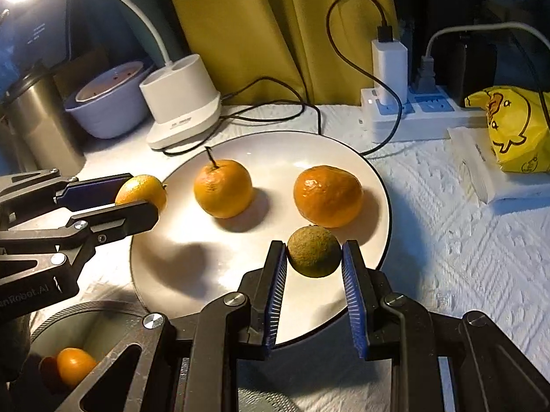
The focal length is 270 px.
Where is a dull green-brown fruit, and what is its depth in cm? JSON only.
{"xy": [314, 250], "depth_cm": 11.2}
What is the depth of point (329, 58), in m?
0.28
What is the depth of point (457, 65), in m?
0.21
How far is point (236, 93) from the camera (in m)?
0.33
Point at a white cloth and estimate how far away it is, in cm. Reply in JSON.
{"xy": [494, 232], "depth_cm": 15.8}
